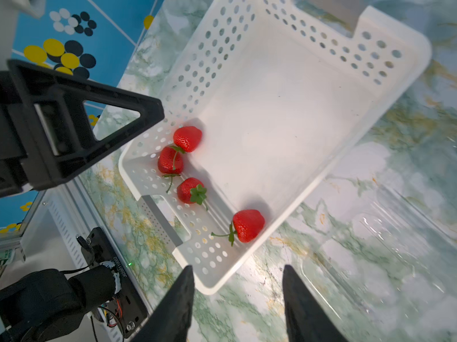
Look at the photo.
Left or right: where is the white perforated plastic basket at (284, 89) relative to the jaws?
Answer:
right
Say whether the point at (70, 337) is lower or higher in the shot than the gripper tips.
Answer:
lower
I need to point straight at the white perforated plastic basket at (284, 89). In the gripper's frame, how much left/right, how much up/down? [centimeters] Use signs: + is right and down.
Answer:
(7.0, -5.9)
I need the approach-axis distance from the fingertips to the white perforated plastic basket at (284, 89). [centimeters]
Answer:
22.4
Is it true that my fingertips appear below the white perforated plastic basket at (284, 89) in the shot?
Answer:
yes
